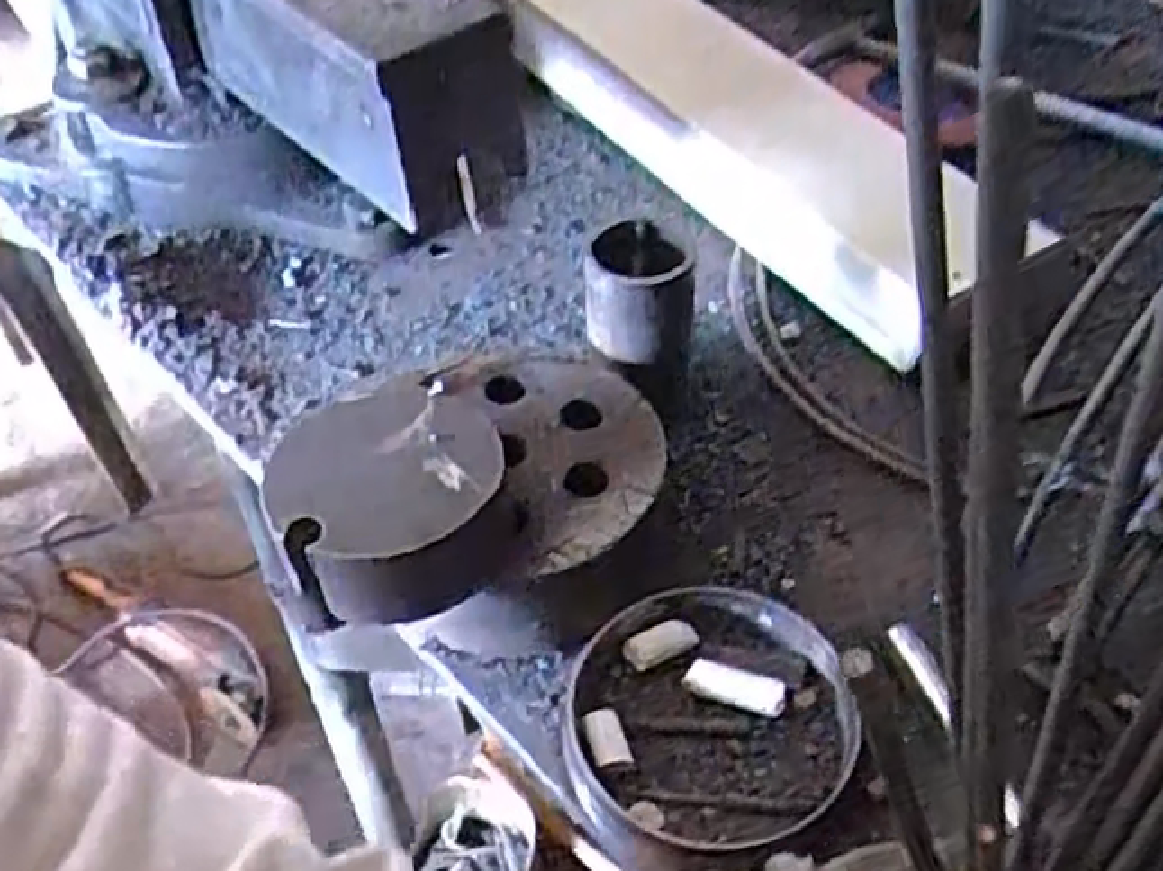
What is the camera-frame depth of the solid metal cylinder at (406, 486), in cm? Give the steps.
Edge pixels: (270, 529), (503, 447)
True size across the line of sight ≈ 7.8 cm
Apparent size = √((503 − 270)² + (529 − 447)²) = 247 px
Focal length ≈ 1170 px
Distance = focal length × true size ÷ apparent size = 1170 × 7.8 ÷ 247 = 36.9 cm
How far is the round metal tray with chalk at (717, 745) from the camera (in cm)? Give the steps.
Edge pixels: (561, 730), (861, 730)
True size across the line of sight ≈ 9.7 cm
Apparent size = 861 − 561 = 300 px
Distance = focal length × true size ÷ apparent size = 1170 × 9.7 ÷ 300 = 37.8 cm
